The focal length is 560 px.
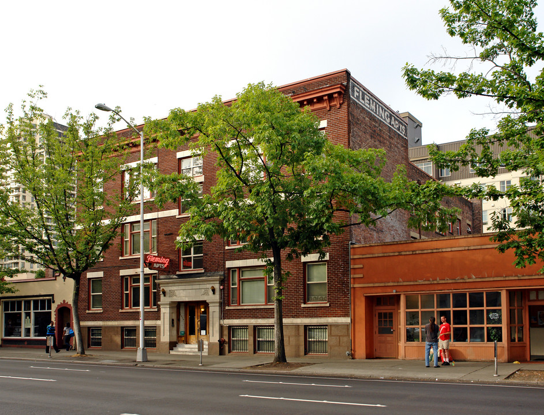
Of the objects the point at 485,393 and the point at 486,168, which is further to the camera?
the point at 486,168

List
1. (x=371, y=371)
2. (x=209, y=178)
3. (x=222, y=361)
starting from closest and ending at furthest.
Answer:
(x=371, y=371), (x=222, y=361), (x=209, y=178)

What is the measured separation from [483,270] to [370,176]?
223 inches

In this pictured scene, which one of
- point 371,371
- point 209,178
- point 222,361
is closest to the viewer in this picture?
point 371,371

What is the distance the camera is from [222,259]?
91.7 feet

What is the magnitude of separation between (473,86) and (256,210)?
7.99m

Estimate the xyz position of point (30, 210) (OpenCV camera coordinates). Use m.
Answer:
(-11.79, 0.15, 27.47)

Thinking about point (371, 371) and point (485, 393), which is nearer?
point (485, 393)

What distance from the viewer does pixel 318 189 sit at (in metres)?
19.8

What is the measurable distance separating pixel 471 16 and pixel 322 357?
48.8 ft

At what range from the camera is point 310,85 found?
86.5ft

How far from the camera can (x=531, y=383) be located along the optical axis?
14898 millimetres

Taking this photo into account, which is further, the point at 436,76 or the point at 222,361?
the point at 222,361

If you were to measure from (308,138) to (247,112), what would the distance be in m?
2.39

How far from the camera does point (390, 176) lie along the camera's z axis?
28953 millimetres

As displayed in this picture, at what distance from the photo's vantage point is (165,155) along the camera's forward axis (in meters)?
30.8

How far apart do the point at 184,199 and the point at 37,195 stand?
9.42 metres

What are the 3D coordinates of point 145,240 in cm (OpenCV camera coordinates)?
(-710, 186, 3166)

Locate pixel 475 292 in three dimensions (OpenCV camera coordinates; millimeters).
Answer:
(7699, 3226, 21359)

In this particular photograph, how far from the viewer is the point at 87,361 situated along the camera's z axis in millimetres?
25828

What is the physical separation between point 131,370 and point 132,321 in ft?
33.5

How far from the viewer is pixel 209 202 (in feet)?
69.9

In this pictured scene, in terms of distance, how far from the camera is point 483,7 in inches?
650
